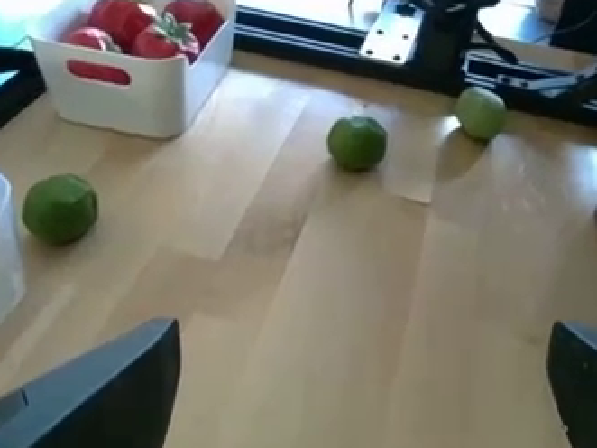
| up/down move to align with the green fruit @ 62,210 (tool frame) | down: 62 millimeters |
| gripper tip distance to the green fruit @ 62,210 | 362 millimeters |
